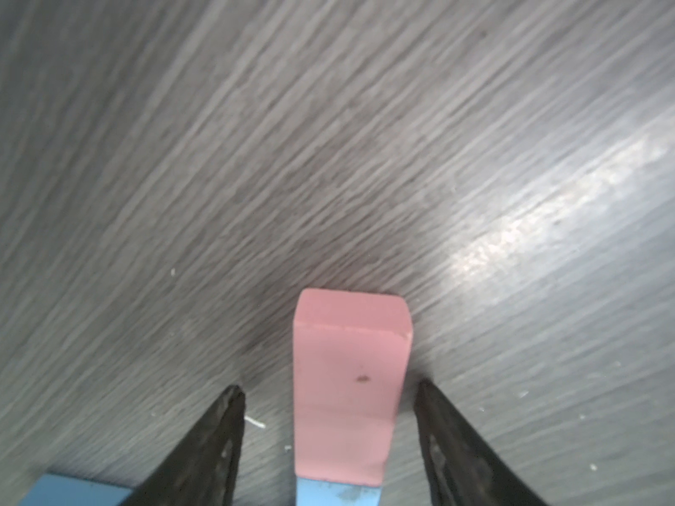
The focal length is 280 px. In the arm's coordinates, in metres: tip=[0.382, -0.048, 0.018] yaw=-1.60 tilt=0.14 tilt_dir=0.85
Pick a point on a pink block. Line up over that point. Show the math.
Pink block: pixel (349, 384)
Going straight down, the gripper lands at: (326, 403)
Offset right in the picture: about 0.007 m
Offset up in the picture: about 0.025 m
Picture right, in the arm's axes = (cos(yaw), sin(yaw)) = (cos(-1.60), sin(-1.60)) = (-0.029, -1.000)
Picture up, in the arm's axes = (-sin(yaw), cos(yaw)) = (1.000, -0.029)
Move = offset right * picture right + offset up * picture up = 0.007 * (-0.029, -1.000) + 0.025 * (1.000, -0.029) = (0.025, -0.008) m
New position = tip + move = (0.382, -0.048) + (0.025, -0.008) = (0.407, -0.056) m
Distance to move = sqrt(0.025^2 + (-0.008)^2) = 0.026 m
Lined up before the move (within 0.02 m)? 0.026 >= 0.02, so no
